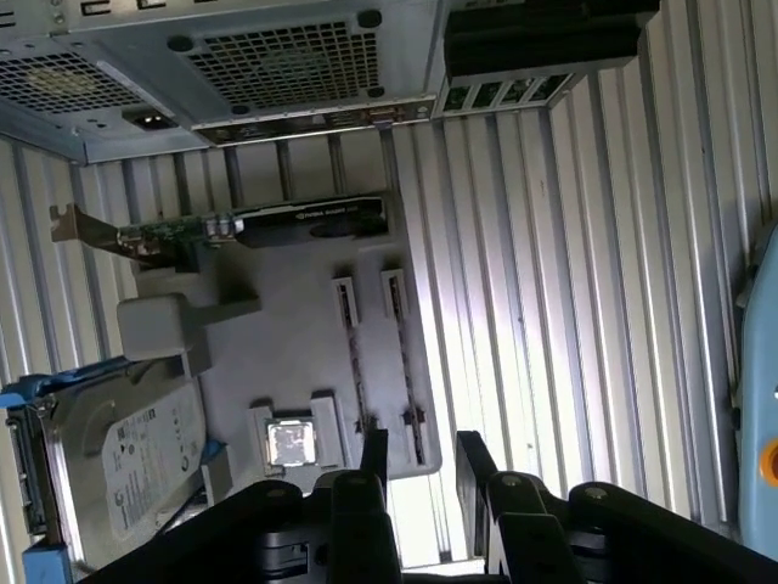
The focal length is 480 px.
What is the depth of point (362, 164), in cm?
35.8
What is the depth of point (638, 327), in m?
0.36
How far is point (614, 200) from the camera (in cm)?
35.8
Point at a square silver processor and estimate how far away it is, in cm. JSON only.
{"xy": [289, 437], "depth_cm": 35.1}
